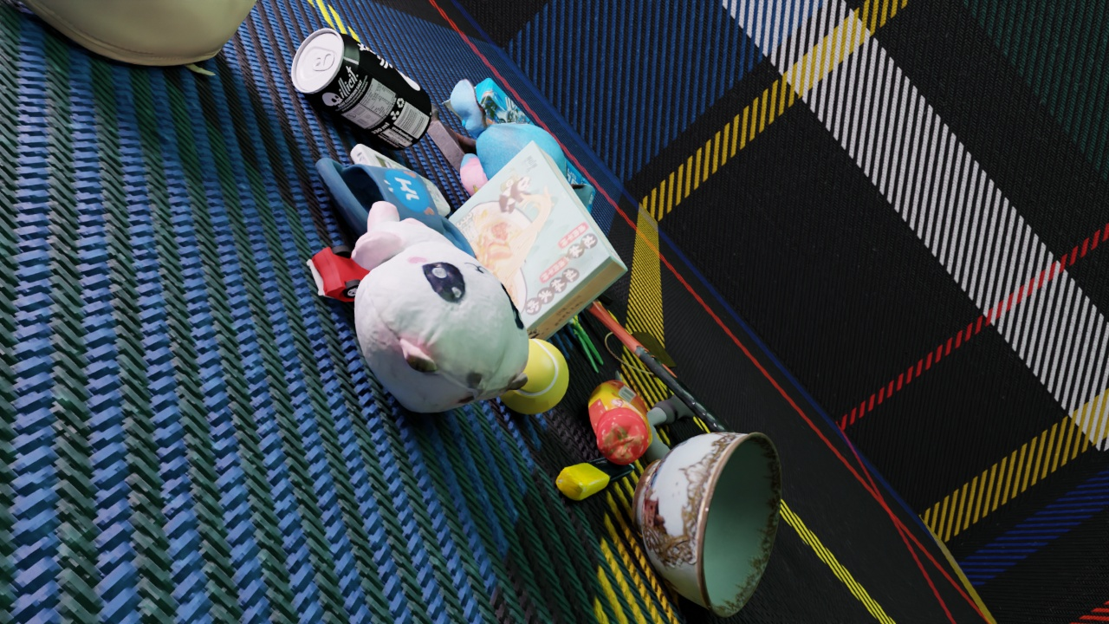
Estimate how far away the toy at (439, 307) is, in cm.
56.5
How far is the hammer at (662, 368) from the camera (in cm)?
106.1
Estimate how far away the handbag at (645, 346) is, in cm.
116.3
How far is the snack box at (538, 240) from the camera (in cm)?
81.8
